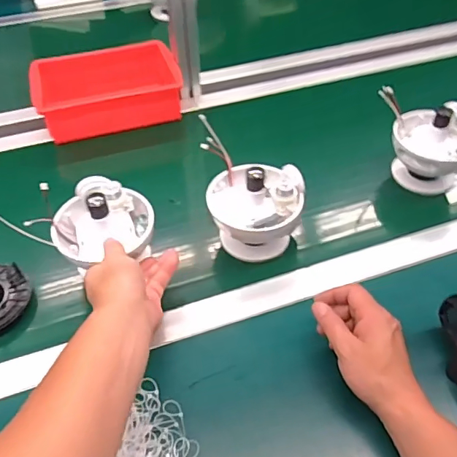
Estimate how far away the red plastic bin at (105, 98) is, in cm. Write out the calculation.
Edges: (31, 104), (182, 78)
Real size ≈ 26.9 cm
Size in the image = √((182 - 31)² + (104 - 78)²) = 153 px
Focal length ≈ 460 px
Depth = focal length × real size / size in the image = 460 × 26.9 / 153 = 80.9 cm
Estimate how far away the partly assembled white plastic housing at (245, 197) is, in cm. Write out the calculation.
Edges: (199, 115), (277, 256)
Real size ≈ 21.0 cm
Size in the image = √((277 - 199)² + (256 - 115)²) = 161 px
Depth = focal length × real size / size in the image = 460 × 21.0 / 161 = 60.0 cm
